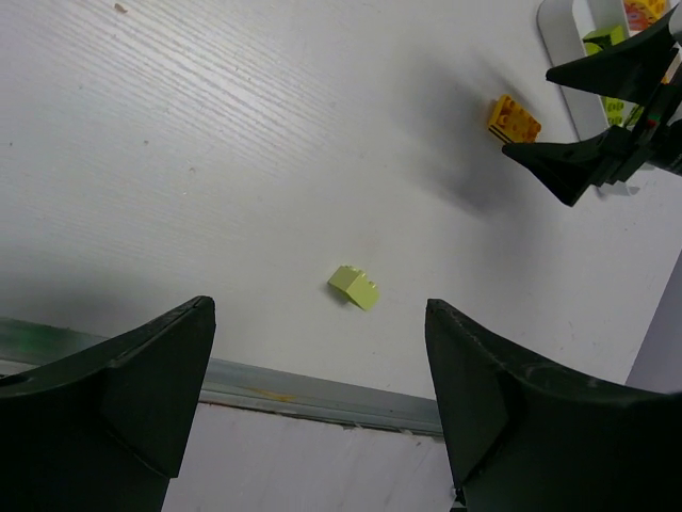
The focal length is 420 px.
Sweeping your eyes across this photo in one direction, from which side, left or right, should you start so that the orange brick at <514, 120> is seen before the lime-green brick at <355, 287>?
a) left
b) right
b

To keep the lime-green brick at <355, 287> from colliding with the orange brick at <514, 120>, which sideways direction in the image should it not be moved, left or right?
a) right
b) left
a

